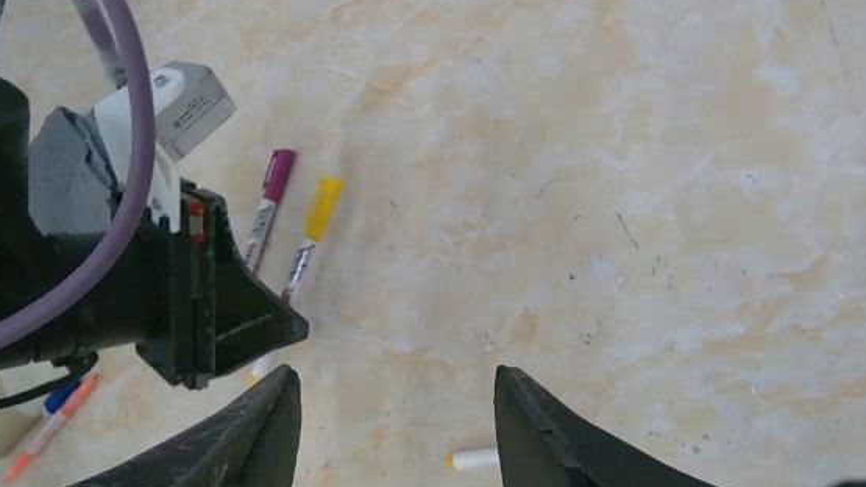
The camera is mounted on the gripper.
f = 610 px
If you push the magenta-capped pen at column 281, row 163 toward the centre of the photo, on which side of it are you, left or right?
left
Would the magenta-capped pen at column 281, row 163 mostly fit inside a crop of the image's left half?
yes
